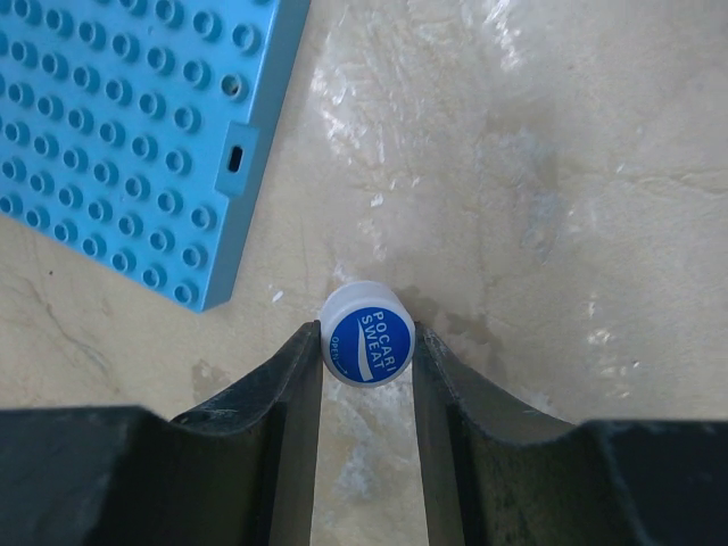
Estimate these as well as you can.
(1) The white cap near column 367, row 327 — how wide is it in reality? No need to be exact.
Solution: About 3 cm.
